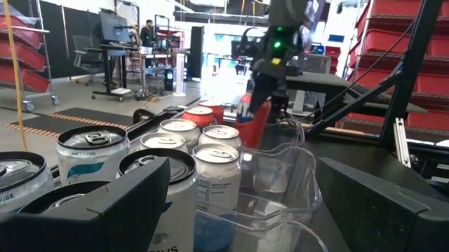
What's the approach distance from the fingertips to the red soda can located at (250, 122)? 13.5 inches
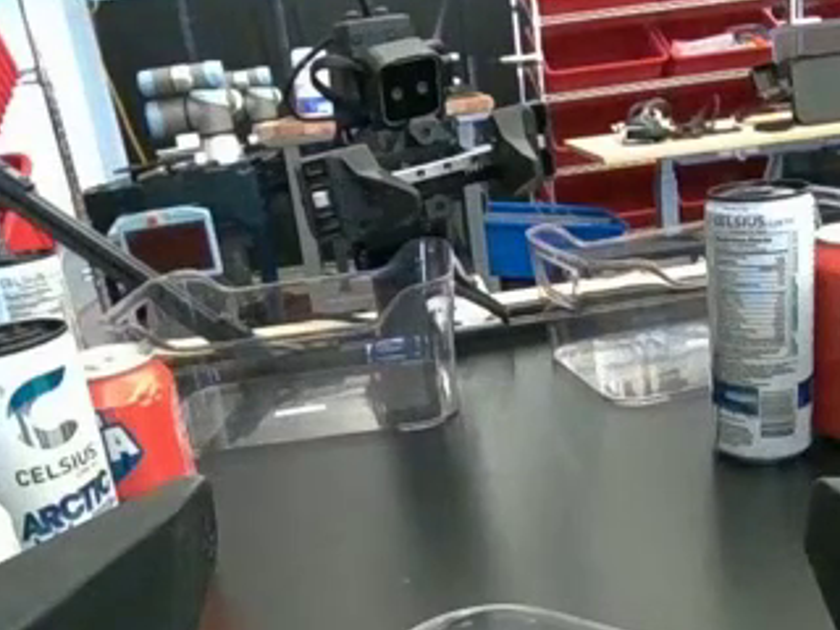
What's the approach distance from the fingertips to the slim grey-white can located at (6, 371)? 9.0 inches
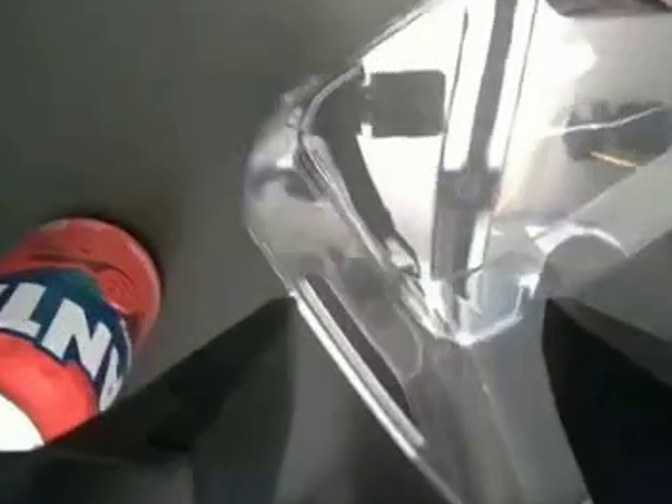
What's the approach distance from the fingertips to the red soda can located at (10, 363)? 1.8 inches
